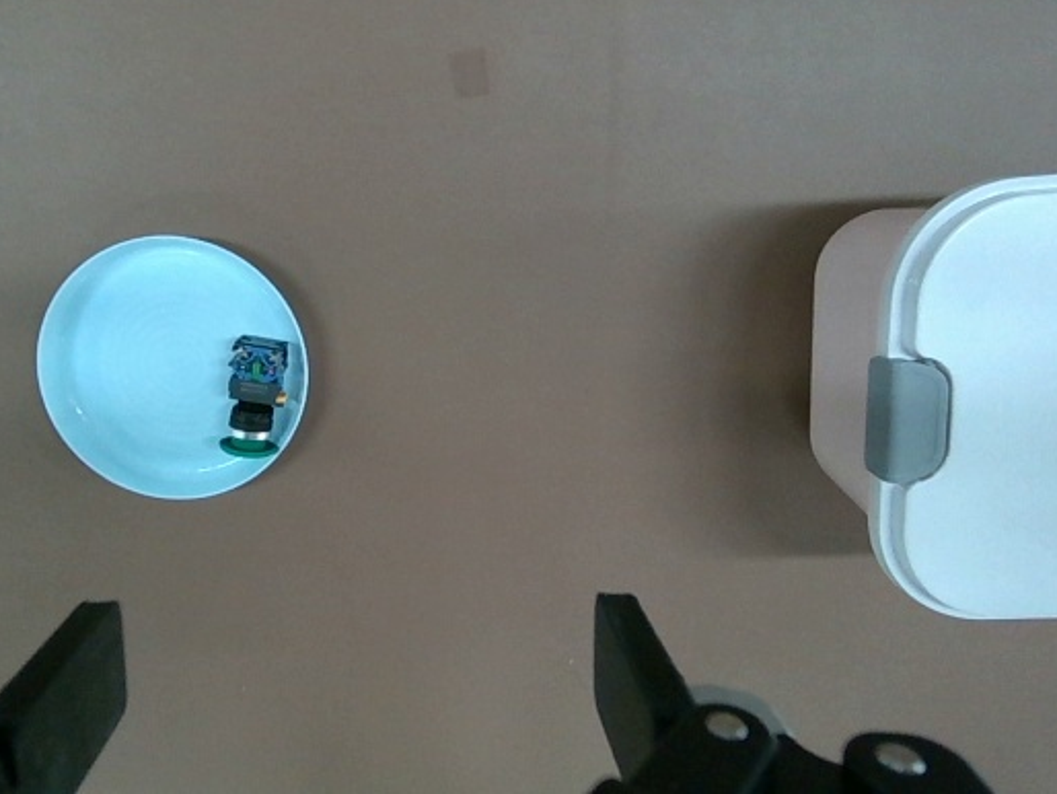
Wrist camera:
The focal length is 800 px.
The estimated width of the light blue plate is 183 millimeters.
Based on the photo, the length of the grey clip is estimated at 64 millimeters.
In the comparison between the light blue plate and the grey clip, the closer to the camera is the grey clip.
